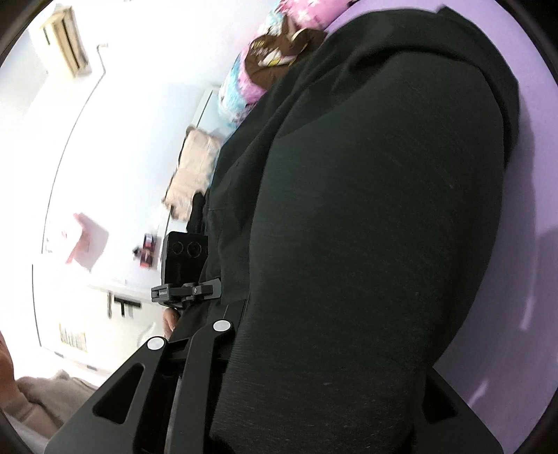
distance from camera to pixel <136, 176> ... 52 in
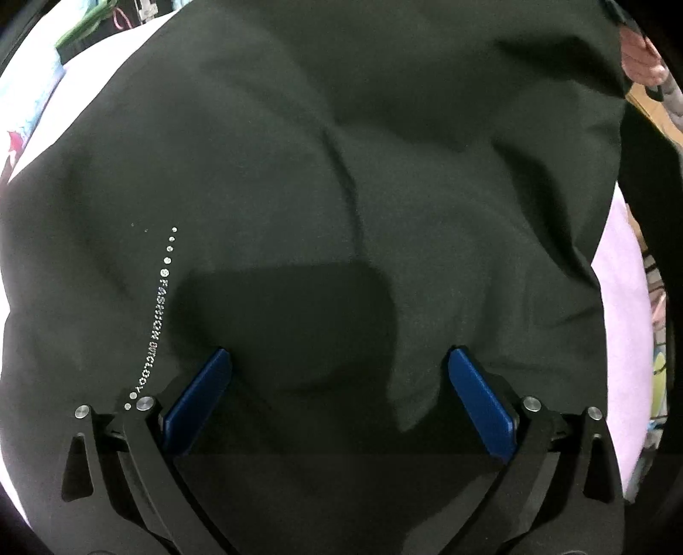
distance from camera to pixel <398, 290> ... 5 in
